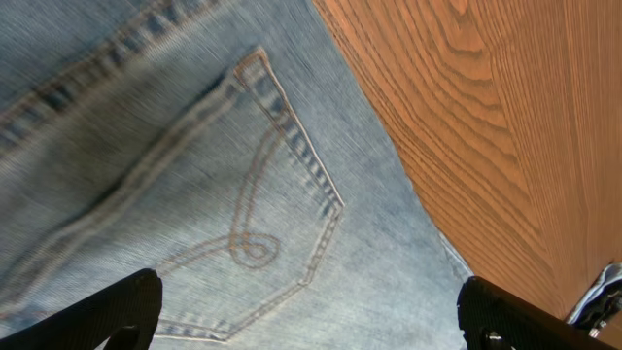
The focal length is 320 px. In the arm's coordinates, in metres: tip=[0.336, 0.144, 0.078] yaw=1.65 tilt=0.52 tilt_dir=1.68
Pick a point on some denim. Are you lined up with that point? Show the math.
Denim: at (201, 166)
Going straight down, the gripper lands at: (225, 176)
Error right in the picture ≈ -0.011 m
Error up in the picture ≈ 0.008 m
Picture right, in the arm's axes = (cos(yaw), sin(yaw)) = (cos(1.65), sin(1.65)) = (-0.079, 0.997)
Picture up, in the arm's axes = (-sin(yaw), cos(yaw)) = (-0.997, -0.079)
Move = error right × picture right + error up × picture up = -0.011 × (-0.079, 0.997) + 0.008 × (-0.997, -0.079) = (-0.007, -0.012) m
Target = tip + move = (0.336, 0.144) + (-0.007, -0.012) = (0.329, 0.132) m
Length of the move = √((-0.007)² + (-0.012)²) = 0.014 m
Lined up (within 0.02 m)? 0.014 < 0.02, so yes
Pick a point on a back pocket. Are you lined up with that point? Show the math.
Back pocket: at (219, 213)
Going straight down, the gripper lands at: (225, 176)
Error right in the picture ≈ -0.006 m
Error up in the picture ≈ -0.022 m
Picture right, in the arm's axes = (cos(yaw), sin(yaw)) = (cos(1.65), sin(1.65)) = (-0.079, 0.997)
Picture up, in the arm's axes = (-sin(yaw), cos(yaw)) = (-0.997, -0.079)
Move = error right × picture right + error up × picture up = -0.006 × (-0.079, 0.997) + (-0.022) × (-0.997, -0.079) = (0.022, -0.004) m
Target = tip + move = (0.336, 0.144) + (0.022, -0.004) = (0.358, 0.140) m
Length of the move = √(0.022² + (-0.004)²) = 0.022 m
Lined up (within 0.02 m)? 0.022 ≥ 0.02, so no
